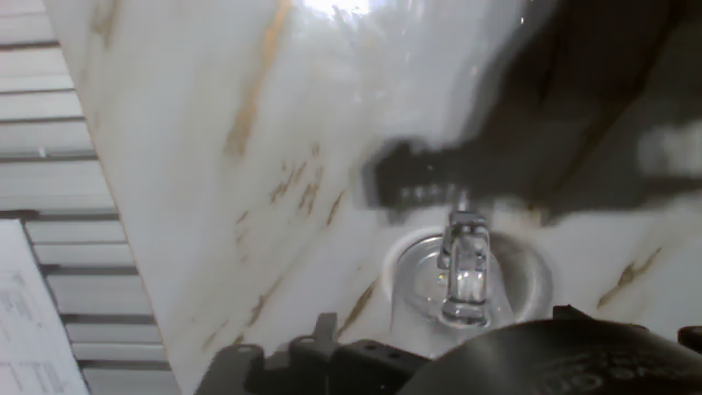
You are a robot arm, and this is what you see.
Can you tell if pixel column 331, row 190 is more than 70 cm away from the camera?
No
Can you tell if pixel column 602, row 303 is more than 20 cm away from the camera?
Yes
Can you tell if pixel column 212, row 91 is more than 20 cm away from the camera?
Yes
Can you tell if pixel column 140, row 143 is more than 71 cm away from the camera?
No
